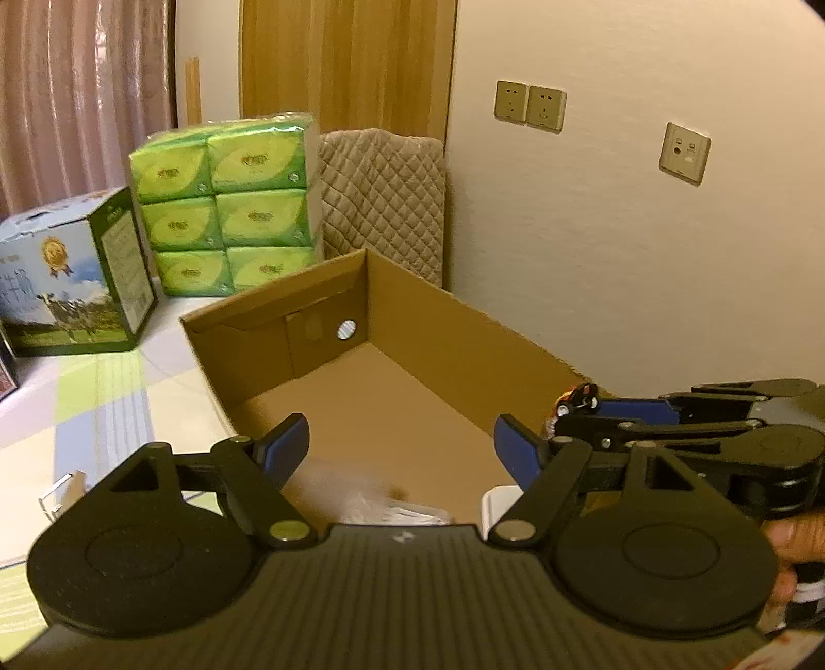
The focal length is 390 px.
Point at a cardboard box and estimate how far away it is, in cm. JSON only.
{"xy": [402, 403], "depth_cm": 40.3}
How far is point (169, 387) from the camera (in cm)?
39.3
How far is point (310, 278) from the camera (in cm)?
36.8
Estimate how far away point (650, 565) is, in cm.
4.3
